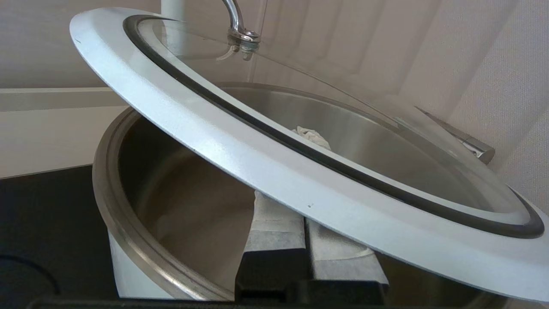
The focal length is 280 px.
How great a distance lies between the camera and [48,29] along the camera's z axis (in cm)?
41.0

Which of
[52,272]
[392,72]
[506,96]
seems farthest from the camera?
[392,72]

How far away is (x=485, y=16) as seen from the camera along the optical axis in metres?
0.309

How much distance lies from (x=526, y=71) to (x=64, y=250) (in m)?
0.471

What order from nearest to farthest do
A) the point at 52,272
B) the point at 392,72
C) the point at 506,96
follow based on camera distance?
1. the point at 52,272
2. the point at 506,96
3. the point at 392,72

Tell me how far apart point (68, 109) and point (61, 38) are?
11.0 centimetres

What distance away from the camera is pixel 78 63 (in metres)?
0.449

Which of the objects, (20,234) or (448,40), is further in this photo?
(448,40)

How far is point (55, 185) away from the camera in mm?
286

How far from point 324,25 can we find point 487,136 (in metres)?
0.314

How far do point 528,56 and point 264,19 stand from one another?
0.479m

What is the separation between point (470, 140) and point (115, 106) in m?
0.523

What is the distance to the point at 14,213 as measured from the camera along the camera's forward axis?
24.7 cm

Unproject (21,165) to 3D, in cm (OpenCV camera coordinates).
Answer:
(-28.2, 1.1, 30.1)

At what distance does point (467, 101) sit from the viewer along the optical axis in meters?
0.328

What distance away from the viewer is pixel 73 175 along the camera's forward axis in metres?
0.303

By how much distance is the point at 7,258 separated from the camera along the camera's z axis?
0.702ft

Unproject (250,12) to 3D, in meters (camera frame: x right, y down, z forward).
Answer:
(-0.054, -0.303, 0.581)

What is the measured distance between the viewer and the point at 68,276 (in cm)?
21.0

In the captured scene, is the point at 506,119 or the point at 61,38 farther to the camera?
the point at 61,38

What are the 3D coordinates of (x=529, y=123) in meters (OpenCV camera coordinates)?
(0.265, -0.033, 0.286)

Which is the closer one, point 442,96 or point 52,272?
point 52,272
